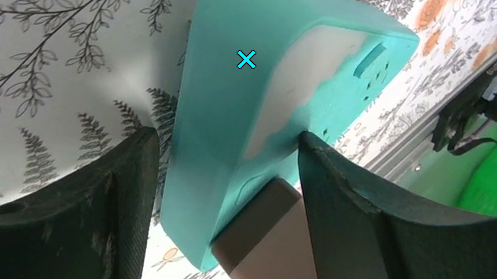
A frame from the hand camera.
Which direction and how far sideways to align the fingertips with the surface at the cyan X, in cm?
right: 0.5
